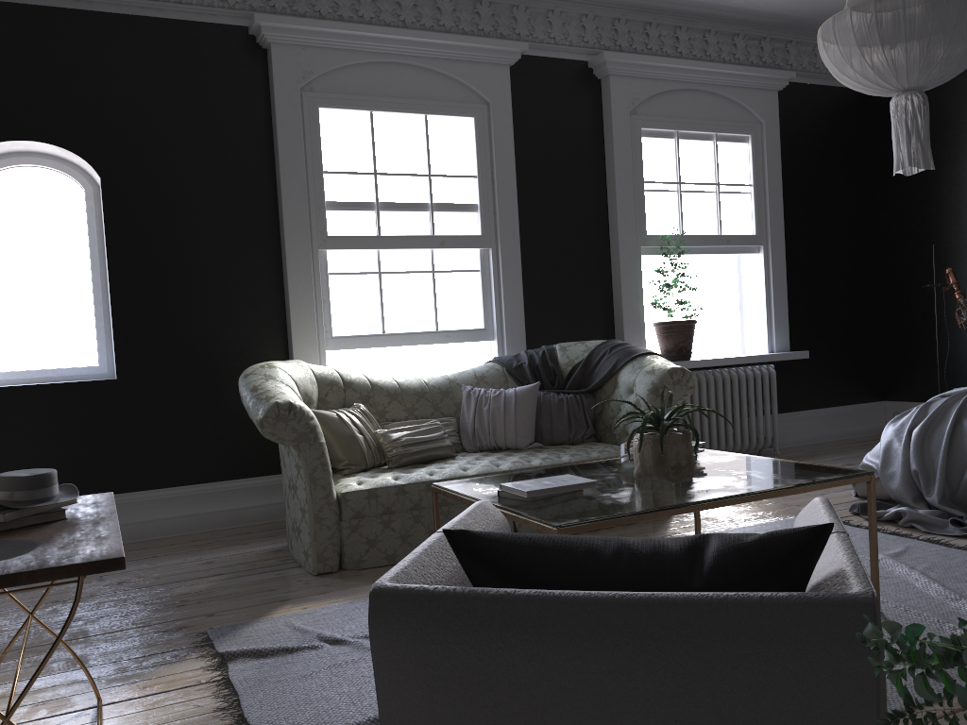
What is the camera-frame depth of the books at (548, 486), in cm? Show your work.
Edges: (506, 493), (595, 480)
Physical span parallel to the image plane ≈ 34.3 cm
Span in the image = √((595 − 506)² + (493 − 480)²) = 90 px
Focal length ≈ 840 px
Distance from the camera = focal length × physical span / span in the image = 840 × 34.3 / 90 = 320.1 cm
